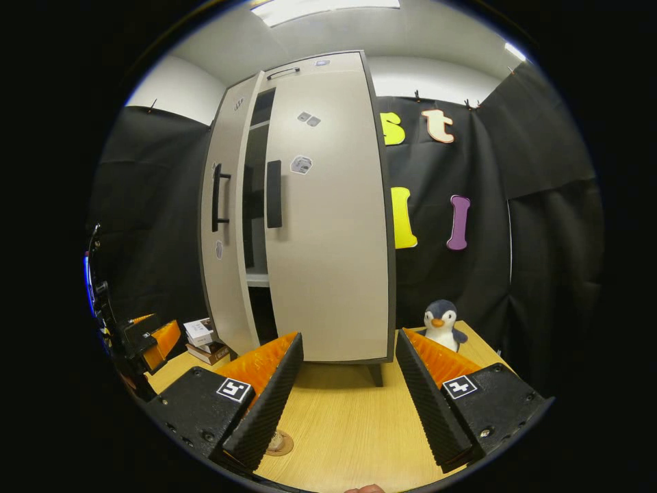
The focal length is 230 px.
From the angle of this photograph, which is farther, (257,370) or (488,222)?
(488,222)

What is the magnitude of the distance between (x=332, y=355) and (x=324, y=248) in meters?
0.26

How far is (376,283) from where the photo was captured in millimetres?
407

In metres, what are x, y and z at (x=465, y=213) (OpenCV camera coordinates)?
(0.708, -0.203, 0.965)

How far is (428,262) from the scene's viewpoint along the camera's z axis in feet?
3.23

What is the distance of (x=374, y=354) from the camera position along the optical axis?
0.41 metres

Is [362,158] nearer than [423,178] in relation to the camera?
Yes

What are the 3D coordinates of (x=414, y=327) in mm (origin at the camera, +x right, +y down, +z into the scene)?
(448, 487, 1014)

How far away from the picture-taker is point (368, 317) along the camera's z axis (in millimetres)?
408

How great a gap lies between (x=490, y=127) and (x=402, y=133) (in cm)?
66.5

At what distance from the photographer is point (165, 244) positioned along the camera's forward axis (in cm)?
65.3

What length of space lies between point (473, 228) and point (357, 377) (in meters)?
0.99

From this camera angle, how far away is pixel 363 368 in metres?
0.58

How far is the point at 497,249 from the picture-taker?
961 millimetres

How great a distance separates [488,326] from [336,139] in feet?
4.56

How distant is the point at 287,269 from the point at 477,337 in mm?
838

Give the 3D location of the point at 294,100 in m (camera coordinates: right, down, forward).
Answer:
(-0.091, -0.402, 0.411)

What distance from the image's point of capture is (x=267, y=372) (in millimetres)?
93

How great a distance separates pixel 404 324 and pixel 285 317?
32.27 inches

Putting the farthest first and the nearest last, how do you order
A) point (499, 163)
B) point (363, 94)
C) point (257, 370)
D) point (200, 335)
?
point (499, 163) > point (200, 335) > point (363, 94) > point (257, 370)

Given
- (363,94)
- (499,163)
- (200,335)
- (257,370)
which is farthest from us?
(499,163)

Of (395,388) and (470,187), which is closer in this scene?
(395,388)

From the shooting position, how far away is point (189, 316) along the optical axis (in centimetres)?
71.2
